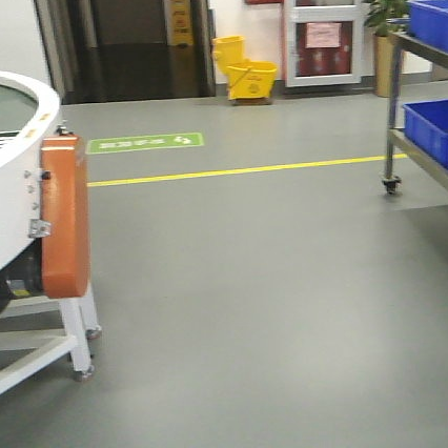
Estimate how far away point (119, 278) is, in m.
2.277
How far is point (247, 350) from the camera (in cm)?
180.8
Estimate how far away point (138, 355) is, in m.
1.804
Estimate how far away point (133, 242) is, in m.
2.445
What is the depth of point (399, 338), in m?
1.894
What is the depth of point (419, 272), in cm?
216.7
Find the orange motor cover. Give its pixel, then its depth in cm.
(65, 252), 138.2 cm
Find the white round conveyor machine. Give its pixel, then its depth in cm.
(18, 321), 187.2 cm
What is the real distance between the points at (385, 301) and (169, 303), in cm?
86.5
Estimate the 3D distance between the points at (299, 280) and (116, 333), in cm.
73.7
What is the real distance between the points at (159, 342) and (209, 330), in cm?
19.1
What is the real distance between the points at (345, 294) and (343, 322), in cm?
18.8
